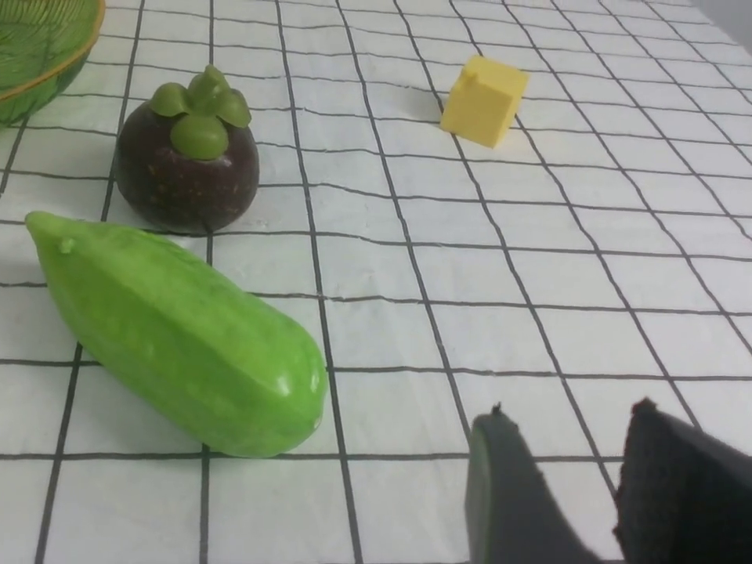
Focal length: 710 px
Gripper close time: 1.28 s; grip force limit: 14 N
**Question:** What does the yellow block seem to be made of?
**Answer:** It seems to be made of foam or a similar soft material.

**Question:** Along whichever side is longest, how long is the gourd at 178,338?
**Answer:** 121 millimeters

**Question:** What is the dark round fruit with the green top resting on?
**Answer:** It is resting on a white surface with a grid of dark lines.

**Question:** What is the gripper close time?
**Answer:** 1.28 s

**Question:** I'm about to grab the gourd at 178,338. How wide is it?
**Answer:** 50 millimeters

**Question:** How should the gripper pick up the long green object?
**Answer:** Grip it gently across its middle

